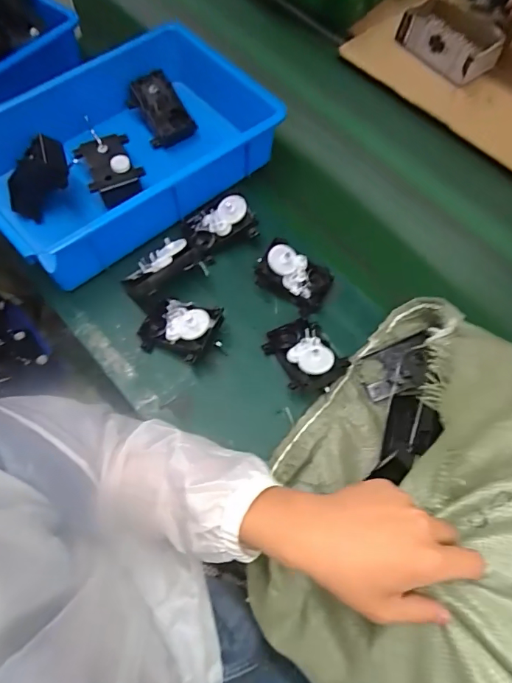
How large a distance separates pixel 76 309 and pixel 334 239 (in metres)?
0.42

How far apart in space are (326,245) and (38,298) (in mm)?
819

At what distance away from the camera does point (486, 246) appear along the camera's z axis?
71.4 centimetres

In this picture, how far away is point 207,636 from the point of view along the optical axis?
0.50 meters

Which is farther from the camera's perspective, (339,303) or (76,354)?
(76,354)

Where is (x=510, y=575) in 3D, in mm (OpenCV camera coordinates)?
(206, 189, 357)

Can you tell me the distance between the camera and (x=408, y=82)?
85.3cm

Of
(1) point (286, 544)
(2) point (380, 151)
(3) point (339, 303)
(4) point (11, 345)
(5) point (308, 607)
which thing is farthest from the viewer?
(4) point (11, 345)

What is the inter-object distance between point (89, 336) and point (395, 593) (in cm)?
45.7

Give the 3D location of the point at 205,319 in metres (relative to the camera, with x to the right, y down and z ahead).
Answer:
(-0.064, -0.028, 0.556)

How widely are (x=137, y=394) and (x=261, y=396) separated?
15.6 centimetres

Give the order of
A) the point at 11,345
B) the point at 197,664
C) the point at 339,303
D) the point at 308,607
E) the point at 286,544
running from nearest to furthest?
the point at 286,544, the point at 308,607, the point at 197,664, the point at 339,303, the point at 11,345

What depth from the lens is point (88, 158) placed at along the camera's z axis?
65.4 cm

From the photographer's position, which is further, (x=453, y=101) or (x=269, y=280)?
(x=453, y=101)

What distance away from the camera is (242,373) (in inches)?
22.68

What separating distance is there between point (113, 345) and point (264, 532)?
1.132 feet

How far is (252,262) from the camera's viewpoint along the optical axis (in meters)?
0.63

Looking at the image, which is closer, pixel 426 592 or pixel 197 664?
pixel 426 592

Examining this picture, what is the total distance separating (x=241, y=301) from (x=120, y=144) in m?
0.31

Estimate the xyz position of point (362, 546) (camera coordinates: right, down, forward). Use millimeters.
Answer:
(78, 149, 322)

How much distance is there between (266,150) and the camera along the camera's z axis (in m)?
0.74

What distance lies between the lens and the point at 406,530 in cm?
32.2

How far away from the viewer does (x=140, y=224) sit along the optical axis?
0.60 metres
